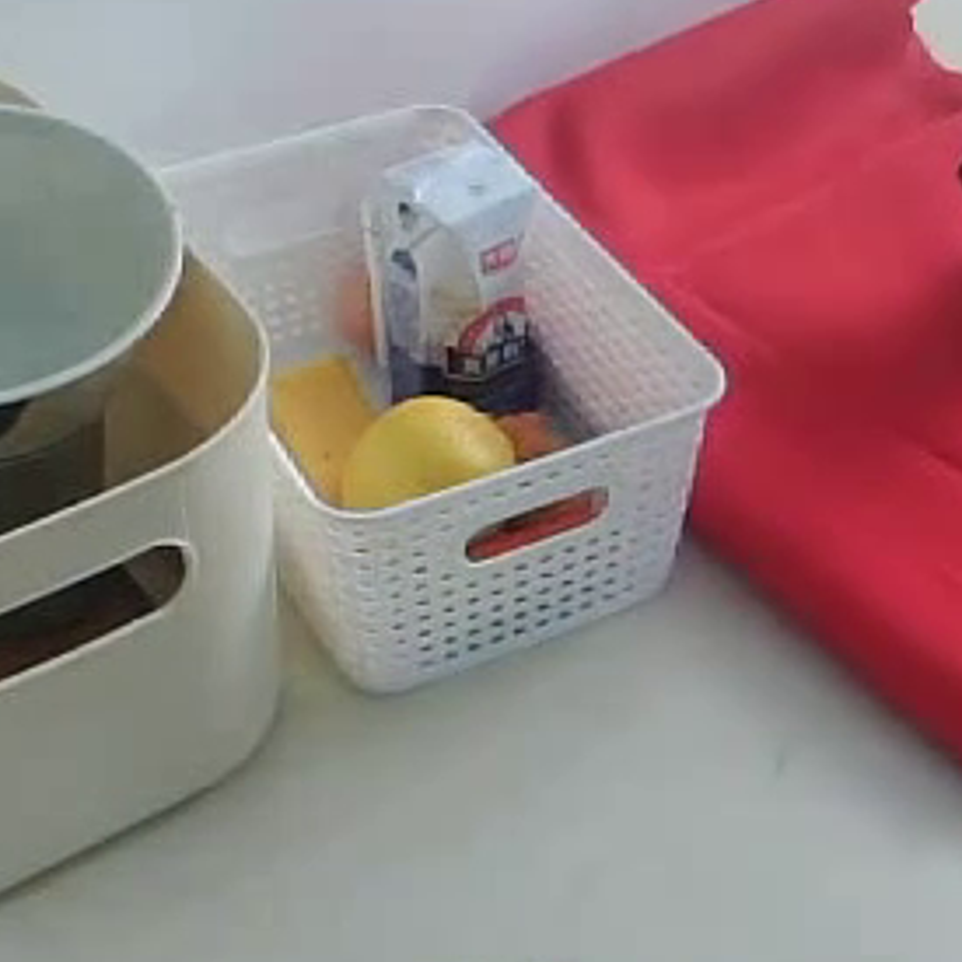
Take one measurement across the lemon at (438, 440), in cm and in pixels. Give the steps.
True size ~ 5.4 cm
Edge pixels: (345, 472), (495, 422)
Apparent size = sqrt((495 - 345)**2 + (472 - 422)**2) = 158 px
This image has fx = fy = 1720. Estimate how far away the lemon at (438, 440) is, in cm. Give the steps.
Depth = focal length * true size / apparent size = 1720 * 5.4 / 158 = 58.8 cm
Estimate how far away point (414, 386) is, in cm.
65.4
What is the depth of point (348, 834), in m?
0.538
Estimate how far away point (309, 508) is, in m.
0.522
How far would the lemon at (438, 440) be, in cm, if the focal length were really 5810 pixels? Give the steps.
Depth = focal length * true size / apparent size = 5810 * 5.4 / 158 = 198.6 cm
